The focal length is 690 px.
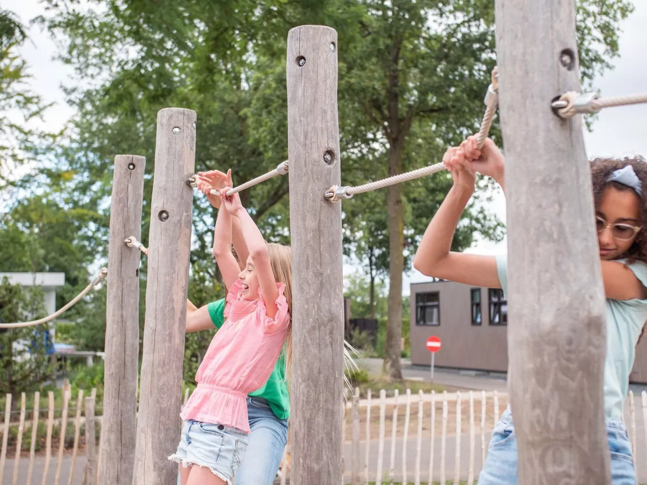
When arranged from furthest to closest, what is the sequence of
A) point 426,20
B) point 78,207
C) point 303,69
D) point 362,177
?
point 78,207
point 362,177
point 426,20
point 303,69

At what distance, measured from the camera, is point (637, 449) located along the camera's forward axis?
30.2 ft

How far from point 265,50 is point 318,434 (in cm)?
850

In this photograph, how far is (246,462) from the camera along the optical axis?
304cm

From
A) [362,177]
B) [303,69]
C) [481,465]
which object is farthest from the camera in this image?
[362,177]

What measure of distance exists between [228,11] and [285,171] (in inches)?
255

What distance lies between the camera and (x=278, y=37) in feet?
33.4

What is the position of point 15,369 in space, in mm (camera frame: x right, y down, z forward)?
(-5130, 2119, 11433)

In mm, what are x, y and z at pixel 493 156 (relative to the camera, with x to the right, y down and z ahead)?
(465, -235, 1893)

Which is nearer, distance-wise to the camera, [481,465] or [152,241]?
[152,241]

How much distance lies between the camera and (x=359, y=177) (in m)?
20.2

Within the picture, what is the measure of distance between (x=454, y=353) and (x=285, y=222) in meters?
7.41

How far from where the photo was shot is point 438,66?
54.1 feet

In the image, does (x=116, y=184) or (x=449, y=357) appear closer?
(x=116, y=184)

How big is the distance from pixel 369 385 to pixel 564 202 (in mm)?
14275

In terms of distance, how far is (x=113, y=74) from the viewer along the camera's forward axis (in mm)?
20752

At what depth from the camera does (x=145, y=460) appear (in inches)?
145

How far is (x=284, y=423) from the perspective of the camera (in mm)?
3316

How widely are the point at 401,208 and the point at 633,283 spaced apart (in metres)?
15.1

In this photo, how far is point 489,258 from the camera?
6.36ft

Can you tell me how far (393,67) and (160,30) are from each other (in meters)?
9.17

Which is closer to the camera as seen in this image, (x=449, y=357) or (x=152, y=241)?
(x=152, y=241)

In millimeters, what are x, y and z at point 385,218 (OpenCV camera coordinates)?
(2984, -1175, 33485)
